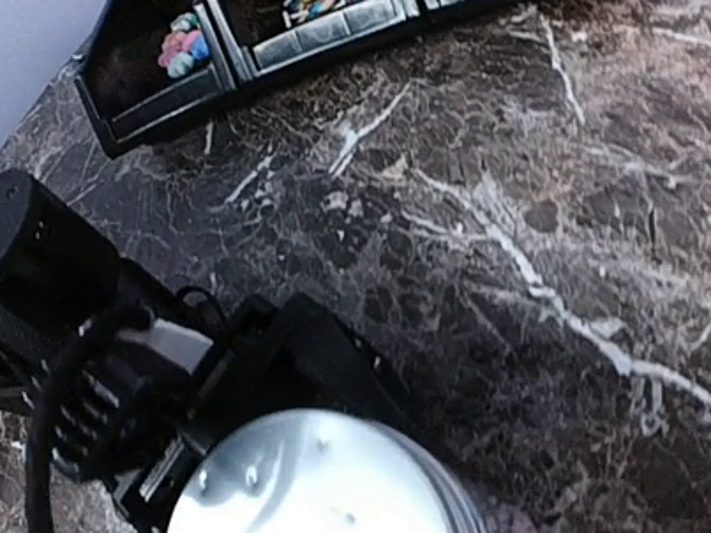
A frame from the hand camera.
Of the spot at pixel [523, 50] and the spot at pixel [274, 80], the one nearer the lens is the spot at pixel [523, 50].
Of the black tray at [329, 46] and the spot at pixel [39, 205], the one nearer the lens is the spot at pixel [39, 205].
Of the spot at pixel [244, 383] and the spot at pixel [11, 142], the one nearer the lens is the spot at pixel [244, 383].
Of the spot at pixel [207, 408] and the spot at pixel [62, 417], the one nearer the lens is the spot at pixel [62, 417].
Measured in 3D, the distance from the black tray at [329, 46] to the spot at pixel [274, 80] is 4.3cm.
